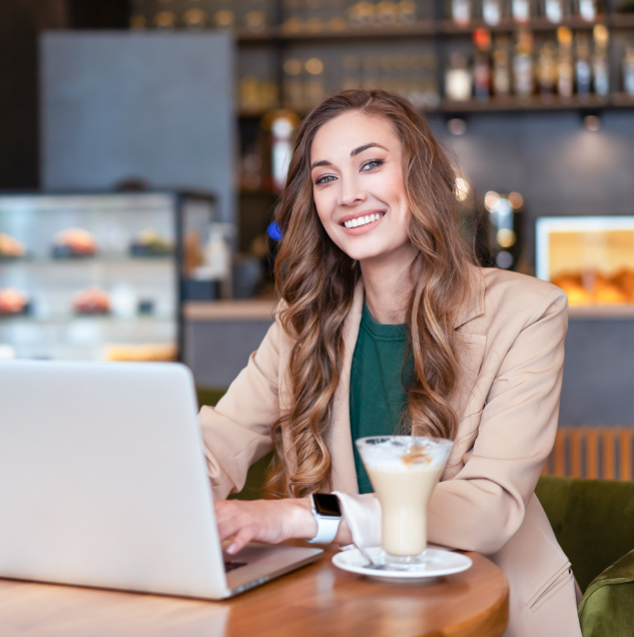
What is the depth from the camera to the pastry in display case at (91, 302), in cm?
402.7
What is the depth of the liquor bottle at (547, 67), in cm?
509.0
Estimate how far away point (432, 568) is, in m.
0.906
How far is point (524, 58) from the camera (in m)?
5.051
